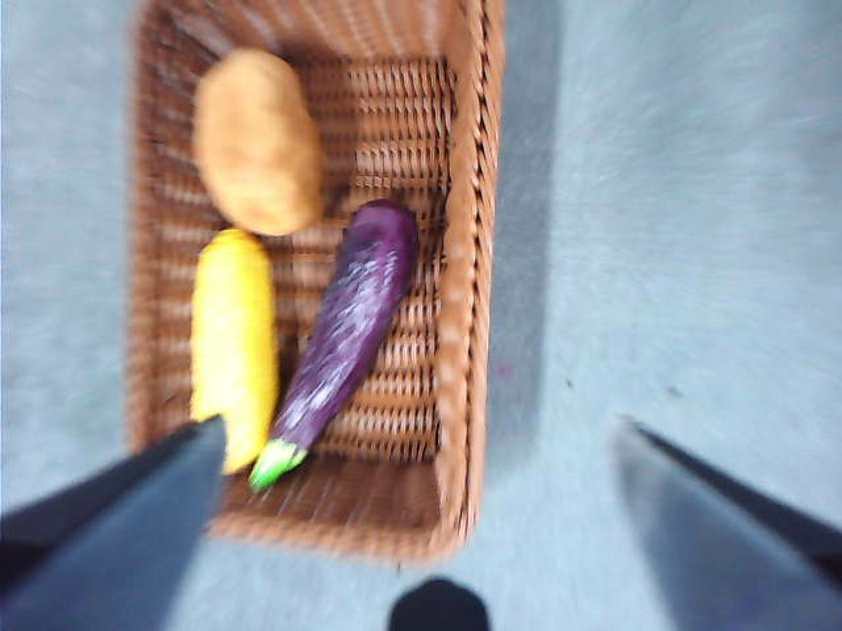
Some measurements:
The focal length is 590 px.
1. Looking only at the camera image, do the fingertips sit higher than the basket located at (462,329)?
No
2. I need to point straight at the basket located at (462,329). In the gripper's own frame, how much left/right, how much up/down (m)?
0.015m to the right, 0.033m down
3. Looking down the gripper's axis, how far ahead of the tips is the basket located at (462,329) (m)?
Approx. 0.136m
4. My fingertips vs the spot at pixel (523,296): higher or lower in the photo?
Lower
